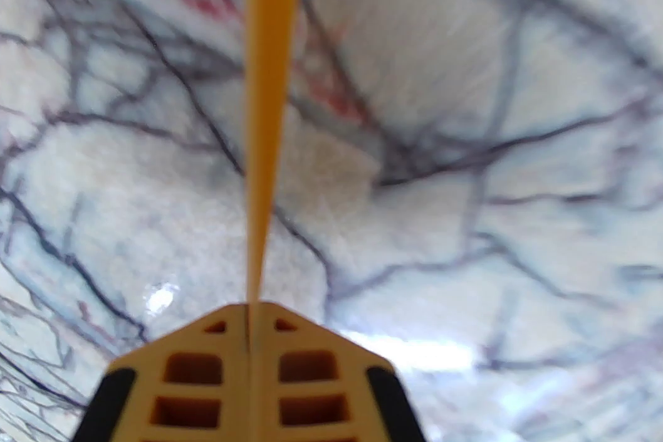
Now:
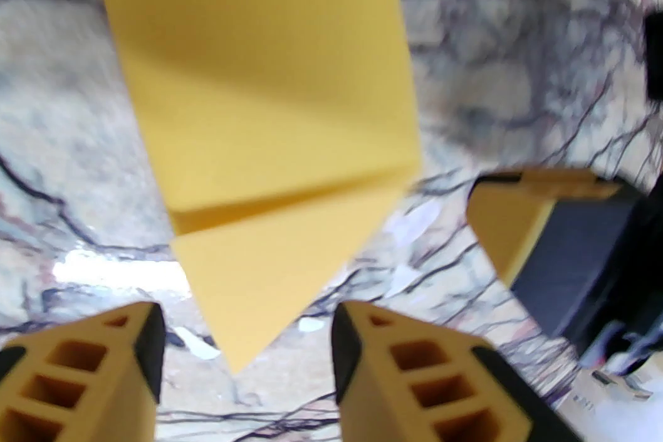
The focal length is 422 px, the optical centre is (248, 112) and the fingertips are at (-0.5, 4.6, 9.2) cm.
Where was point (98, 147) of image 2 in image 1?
[180, 287]
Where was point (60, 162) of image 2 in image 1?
[142, 292]
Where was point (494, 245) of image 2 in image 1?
out of view
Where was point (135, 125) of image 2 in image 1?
[219, 274]
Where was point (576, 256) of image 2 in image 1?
out of view
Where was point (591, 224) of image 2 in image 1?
out of view
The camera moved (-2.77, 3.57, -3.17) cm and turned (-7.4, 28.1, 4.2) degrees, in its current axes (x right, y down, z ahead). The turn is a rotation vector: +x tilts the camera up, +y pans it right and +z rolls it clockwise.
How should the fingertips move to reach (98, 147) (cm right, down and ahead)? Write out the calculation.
Same point in image 1: (180, 287)
Lens distortion: small
Corrected for the turn = (180, 287) rotated by (7.4, -28.1, -4.2) degrees = (-47, 270)
Disparity in x = -47 − 98 = -145 px
Pixels from centre = -47 − 248 = -295 px
Depth = (focal length × move right − pixels from centre × move ahead) / disparity = (422 × (-2.77) − (-295) × (-3.17)) / (-145) = (-1168.94 − 935.15) / (-145) = -2104.09 / (-145) = 14.5 cm
Right of the camera ≈ -5.5 cm
Down from the camera ≈ 1.2 cm
Offset = (right, down, depth) − fingertips = (-5.5, 1.2, 14.5) − (-0.5, 4.6, 9.2) = (-5.0, -3.4, 5.3) cm
Between the fingers? no
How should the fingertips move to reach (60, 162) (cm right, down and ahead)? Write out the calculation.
Same point in image 1: (142, 292)
Lens distortion: small
Corrected for the turn = (142, 292) rotated by (7.4, -28.1, -4.2) degrees = (-102, 288)
Disparity in x = -102 − 60 = -162 px
Pixels from centre = -102 − 248 = -350 px
Depth = (focal length × move right − pixels from centre × move ahead) / disparity = (422 × (-2.77) − (-350) × (-3.17)) / (-162) = (-1168.94 − 1109.5) / (-162) = -2278.44 / (-162) = 14.1 cm
Right of the camera ≈ -6.9 cm
Down from the camera ≈ 1.8 cm
Offset = (right, down, depth) − fingertips = (-6.9, 1.8, 14.1) − (-0.5, 4.6, 9.2) = (-6.4, -2.8, 4.9) cm
Between the fingers? no
